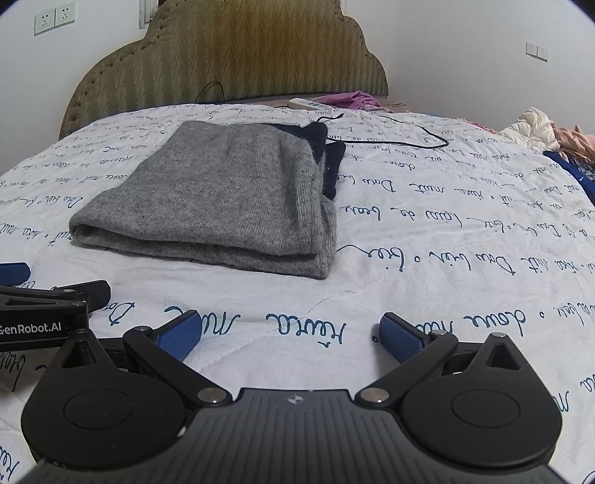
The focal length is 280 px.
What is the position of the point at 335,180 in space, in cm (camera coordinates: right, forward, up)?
(4.2, 26.9, 6.9)

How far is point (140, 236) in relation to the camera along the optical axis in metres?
0.171

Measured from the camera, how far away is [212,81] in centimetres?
100.0

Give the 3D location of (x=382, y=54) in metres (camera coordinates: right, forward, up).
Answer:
(0.680, 1.664, 1.493)

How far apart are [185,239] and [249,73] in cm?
123.8

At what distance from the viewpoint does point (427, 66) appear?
1.578 meters

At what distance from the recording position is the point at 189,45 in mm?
840

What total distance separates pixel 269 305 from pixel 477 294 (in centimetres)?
13.8

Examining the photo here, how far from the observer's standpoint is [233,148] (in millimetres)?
255

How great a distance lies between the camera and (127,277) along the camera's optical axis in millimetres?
162

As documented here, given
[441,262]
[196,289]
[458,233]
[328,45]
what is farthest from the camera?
[328,45]

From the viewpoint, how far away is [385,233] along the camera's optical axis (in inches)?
8.29

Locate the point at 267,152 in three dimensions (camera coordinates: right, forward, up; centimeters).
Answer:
(-2.4, 24.1, 8.8)

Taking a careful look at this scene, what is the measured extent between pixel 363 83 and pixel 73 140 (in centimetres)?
180.1

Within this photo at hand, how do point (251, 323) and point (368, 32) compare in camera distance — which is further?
point (368, 32)

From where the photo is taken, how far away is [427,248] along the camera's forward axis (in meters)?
0.198

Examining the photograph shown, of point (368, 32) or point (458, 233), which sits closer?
point (458, 233)

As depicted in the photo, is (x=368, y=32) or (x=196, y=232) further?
(x=368, y=32)

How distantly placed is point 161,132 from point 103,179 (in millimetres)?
199

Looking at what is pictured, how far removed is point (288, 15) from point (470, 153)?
1.211m

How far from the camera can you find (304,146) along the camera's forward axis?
22.0cm

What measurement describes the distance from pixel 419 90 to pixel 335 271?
7.195ft

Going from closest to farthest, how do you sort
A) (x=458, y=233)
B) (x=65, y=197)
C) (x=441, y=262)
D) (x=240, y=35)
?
(x=441, y=262) → (x=458, y=233) → (x=65, y=197) → (x=240, y=35)
